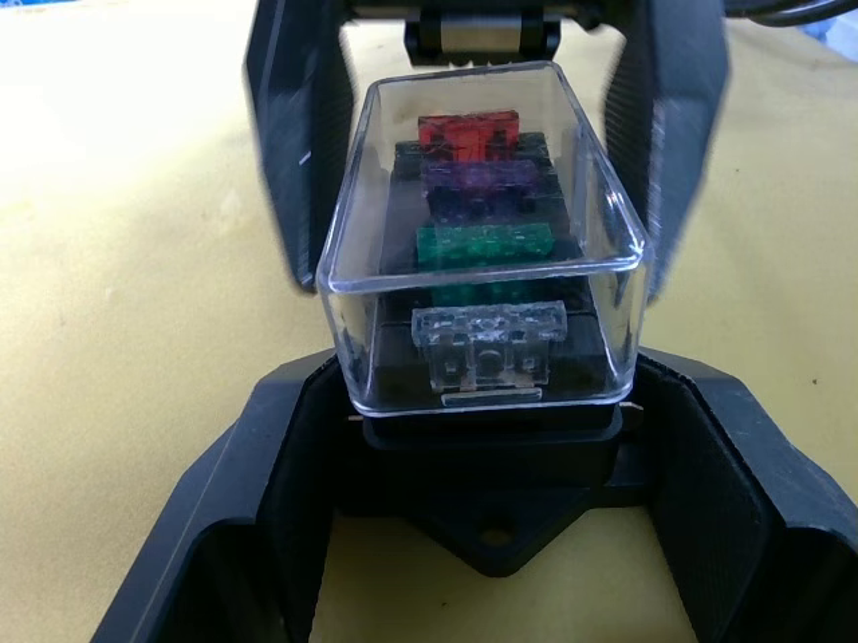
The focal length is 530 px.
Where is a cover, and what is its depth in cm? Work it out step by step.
Position in the image: (481, 243)
Edge pixels: (325, 246), (643, 228)
Size in pixels = √((643 - 325)² + (246 - 228)²) = 319 px
Real size ≈ 4.1 cm
Distance from the camera = focal length × real size / size in pixels = 530 × 4.1 / 319 = 6.8 cm
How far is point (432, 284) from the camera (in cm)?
6.5
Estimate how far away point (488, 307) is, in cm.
6.8
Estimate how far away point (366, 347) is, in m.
0.069
